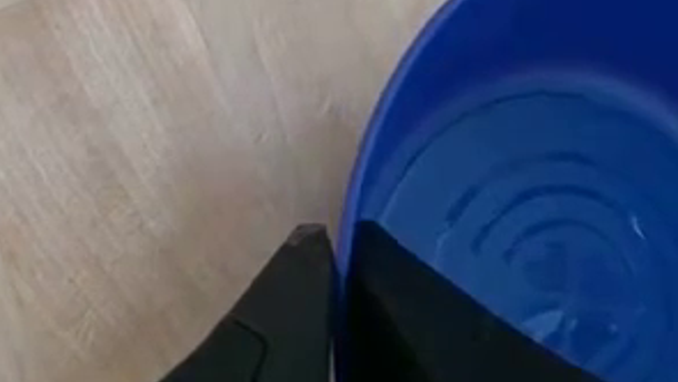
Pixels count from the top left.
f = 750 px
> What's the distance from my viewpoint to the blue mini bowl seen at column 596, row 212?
13.7 cm
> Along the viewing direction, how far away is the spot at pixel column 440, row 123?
13.0 cm
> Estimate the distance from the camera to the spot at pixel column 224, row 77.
14.1 cm
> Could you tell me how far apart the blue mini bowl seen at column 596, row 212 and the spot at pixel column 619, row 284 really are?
1.3 cm
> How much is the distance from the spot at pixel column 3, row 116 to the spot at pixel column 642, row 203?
11.6 cm
